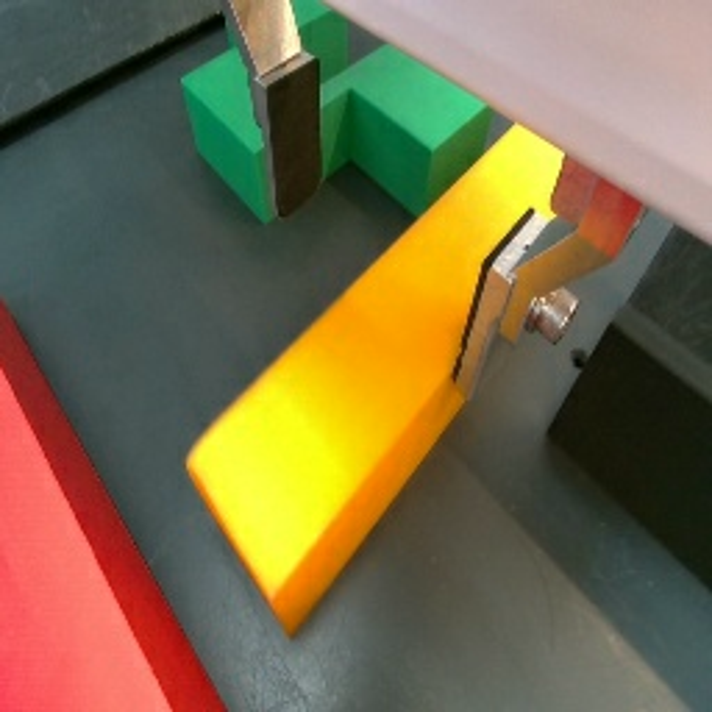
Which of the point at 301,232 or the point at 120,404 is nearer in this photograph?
the point at 120,404

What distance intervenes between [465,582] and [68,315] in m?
0.174

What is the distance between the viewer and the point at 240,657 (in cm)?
12.5

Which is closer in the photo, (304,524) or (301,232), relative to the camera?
(304,524)

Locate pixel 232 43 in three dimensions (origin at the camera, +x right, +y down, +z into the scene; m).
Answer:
(-0.074, -0.152, 0.276)

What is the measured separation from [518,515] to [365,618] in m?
0.056

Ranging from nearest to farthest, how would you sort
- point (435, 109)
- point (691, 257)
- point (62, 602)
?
1. point (62, 602)
2. point (691, 257)
3. point (435, 109)

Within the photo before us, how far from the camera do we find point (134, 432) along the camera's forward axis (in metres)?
0.157

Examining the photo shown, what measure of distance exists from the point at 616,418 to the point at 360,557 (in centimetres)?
8.4

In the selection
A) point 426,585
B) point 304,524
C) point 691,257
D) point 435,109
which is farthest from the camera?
point 435,109

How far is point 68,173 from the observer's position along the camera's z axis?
22.2 centimetres

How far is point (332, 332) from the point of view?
145 mm

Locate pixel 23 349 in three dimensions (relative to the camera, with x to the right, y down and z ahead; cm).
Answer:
(-11.6, -0.3, 15.4)

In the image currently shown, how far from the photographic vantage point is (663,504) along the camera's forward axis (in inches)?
5.16

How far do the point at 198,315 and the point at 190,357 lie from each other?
1.6cm

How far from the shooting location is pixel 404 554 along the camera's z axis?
138mm

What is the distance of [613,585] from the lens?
13.4 centimetres

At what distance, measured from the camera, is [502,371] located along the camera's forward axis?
0.552ft

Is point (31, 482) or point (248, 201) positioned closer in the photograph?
point (31, 482)

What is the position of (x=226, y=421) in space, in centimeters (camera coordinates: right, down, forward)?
(-3.5, 1.3, 12.5)

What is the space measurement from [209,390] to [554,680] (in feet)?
0.435

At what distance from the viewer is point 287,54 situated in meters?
0.154

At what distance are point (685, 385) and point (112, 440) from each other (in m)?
0.177
